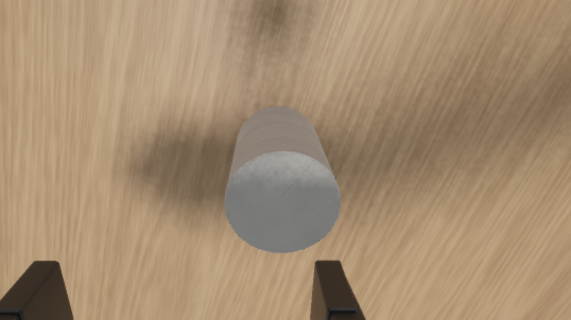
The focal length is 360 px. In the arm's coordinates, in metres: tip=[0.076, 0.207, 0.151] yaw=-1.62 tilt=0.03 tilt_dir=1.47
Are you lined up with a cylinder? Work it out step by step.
Cylinder: pixel (280, 183)
Where the gripper would land: (226, 154)
Error right in the image ≈ 0.029 m
Error up in the image ≈ 0.016 m (measured parallel to the ground, though from here the point appears below the landing spot)
Image right, in the arm's axes = (cos(yaw), sin(yaw)) = (cos(-1.62), sin(-1.62)) = (-0.049, -0.999)
Image up, in the arm's axes = (-sin(yaw), cos(yaw)) = (0.999, -0.049)
Move = error right * image right + error up * image up = 0.029 * (-0.049, -0.999) + 0.016 * (0.999, -0.049) = (0.015, -0.030) m
Target = tip + move = (0.076, 0.207) + (0.015, -0.030) = (0.091, 0.177) m
Distance to move = sqrt(0.015^2 + (-0.030)^2) = 0.034 m
Lined up (within 0.02 m)? 0.034 >= 0.02, so no
